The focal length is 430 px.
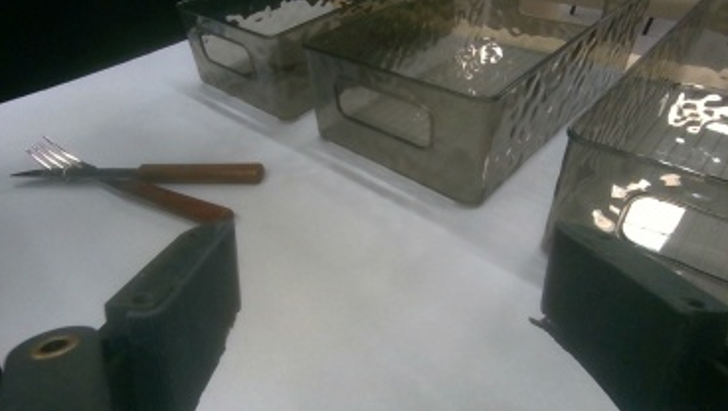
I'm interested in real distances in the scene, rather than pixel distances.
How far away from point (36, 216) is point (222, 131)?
0.152 m

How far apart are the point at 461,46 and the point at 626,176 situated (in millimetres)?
316

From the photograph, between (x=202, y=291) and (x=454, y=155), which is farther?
(x=454, y=155)

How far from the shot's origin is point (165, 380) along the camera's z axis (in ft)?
0.212

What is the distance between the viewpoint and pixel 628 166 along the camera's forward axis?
0.184 m

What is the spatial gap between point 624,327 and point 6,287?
317 millimetres

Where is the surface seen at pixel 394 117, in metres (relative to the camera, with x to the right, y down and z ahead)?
(0.021, -0.059, 0.294)

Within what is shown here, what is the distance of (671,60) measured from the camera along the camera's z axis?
312 mm

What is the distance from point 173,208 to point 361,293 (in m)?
0.146

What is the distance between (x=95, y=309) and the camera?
0.234 meters

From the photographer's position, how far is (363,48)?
35.2 cm

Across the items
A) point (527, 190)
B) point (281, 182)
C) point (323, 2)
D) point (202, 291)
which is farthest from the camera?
point (323, 2)

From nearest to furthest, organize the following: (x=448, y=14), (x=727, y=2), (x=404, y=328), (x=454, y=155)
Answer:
1. (x=404, y=328)
2. (x=454, y=155)
3. (x=727, y=2)
4. (x=448, y=14)

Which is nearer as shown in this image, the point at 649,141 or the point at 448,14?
the point at 649,141

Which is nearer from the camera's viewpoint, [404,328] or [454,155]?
[404,328]

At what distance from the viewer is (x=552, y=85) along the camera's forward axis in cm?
28.3

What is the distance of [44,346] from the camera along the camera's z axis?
6.1 centimetres

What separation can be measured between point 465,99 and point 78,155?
0.326 metres

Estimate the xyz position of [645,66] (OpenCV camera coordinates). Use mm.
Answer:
(168, -83, 261)

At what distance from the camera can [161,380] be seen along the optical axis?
6.4 centimetres

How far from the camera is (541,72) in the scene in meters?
0.259

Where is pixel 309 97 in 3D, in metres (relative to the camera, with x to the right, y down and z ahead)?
(-0.048, -0.094, 0.378)

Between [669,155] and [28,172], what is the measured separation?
483 millimetres
